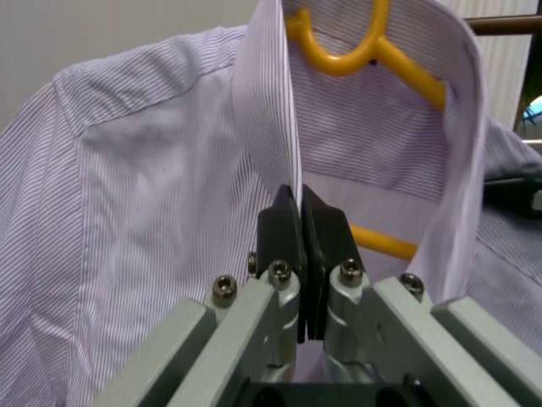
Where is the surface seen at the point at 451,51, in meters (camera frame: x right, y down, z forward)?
(0.106, -0.066, 0.156)

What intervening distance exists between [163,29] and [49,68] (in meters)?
0.202

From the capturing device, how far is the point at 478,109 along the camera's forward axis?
0.497 feet

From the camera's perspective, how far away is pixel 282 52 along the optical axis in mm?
136

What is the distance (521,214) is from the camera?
17.8 centimetres

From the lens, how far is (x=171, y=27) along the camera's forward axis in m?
0.546

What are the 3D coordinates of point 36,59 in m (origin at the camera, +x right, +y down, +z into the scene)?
(-0.345, -0.162, 0.405)

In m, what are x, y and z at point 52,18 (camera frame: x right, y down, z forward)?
(-0.328, -0.212, 0.412)

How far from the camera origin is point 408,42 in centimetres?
17.0

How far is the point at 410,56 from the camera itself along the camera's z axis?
0.559 ft

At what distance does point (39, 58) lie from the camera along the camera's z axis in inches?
16.04

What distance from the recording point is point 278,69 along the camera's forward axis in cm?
13.6

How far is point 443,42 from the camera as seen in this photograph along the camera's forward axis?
157mm
